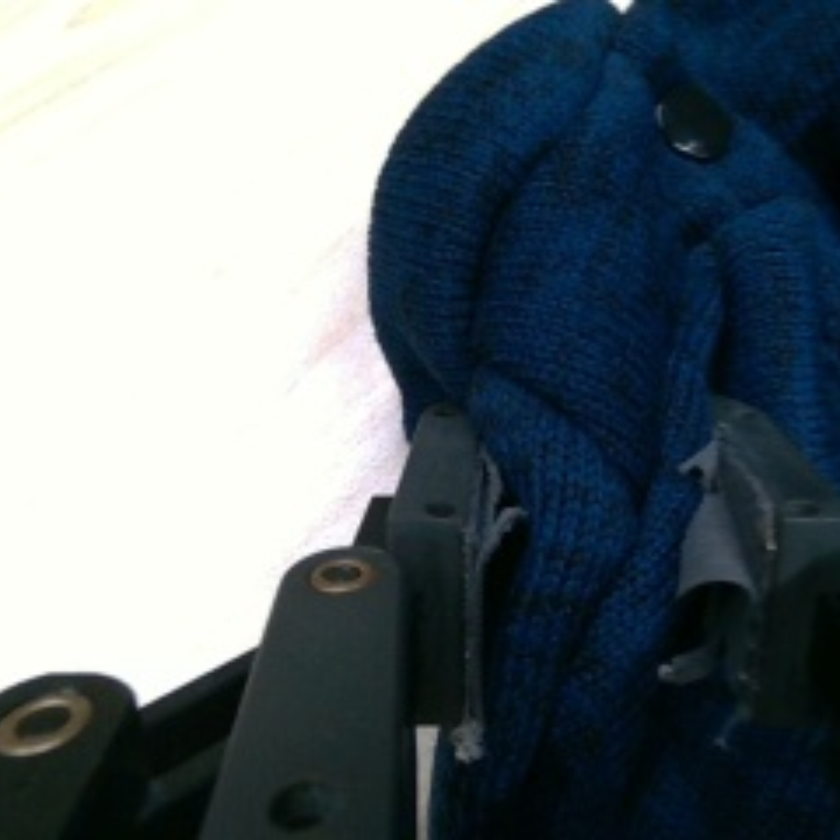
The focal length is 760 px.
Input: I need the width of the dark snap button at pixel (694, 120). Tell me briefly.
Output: Edge to edge, the dark snap button at pixel (694, 120) spans 1.0 centimetres.
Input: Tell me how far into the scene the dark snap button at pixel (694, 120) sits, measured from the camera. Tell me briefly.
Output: Measured from the camera, the dark snap button at pixel (694, 120) is 9.5 centimetres away.
